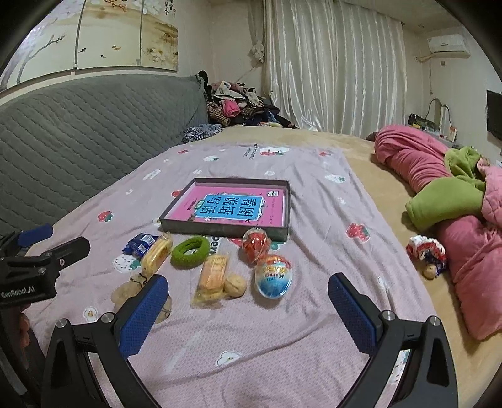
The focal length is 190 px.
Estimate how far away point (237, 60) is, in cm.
208.7
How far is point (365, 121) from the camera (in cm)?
218.8
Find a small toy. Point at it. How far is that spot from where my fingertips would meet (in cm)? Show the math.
Where the fingertips would meet: pixel (250, 272), depth ≈ 12.9 cm
Small toy: pixel (257, 243), depth ≈ 32.9 cm
Forward = object depth - fingertip depth = 32.9 - 12.9 = 20.0 cm
Right of the fingertips ≈ 1.2 cm
Down from the fingertips ≈ 0.4 cm
Straight-line distance = √(forward² + right² + down²) = √(20.0² + 1.2² + 0.4²) = 20.0 cm
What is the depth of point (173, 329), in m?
0.23
